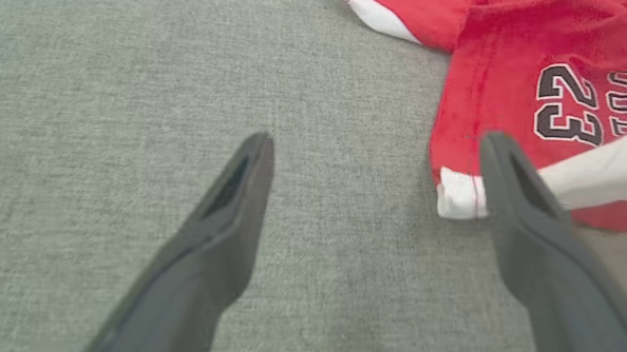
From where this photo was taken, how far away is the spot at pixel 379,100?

The depth is 21.7 cm.

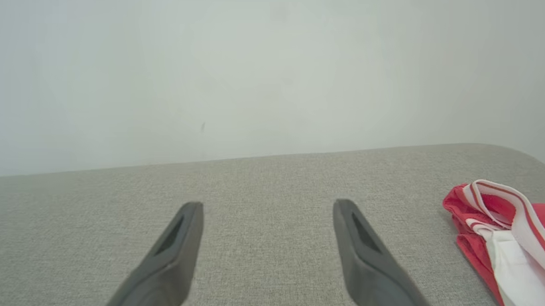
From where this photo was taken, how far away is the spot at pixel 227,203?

The depth is 33.1 cm.

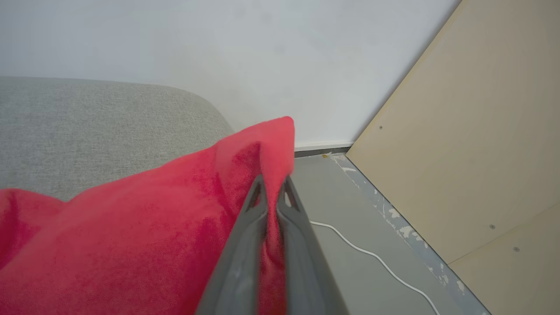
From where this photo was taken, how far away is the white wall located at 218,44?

The depth is 40.7 cm.

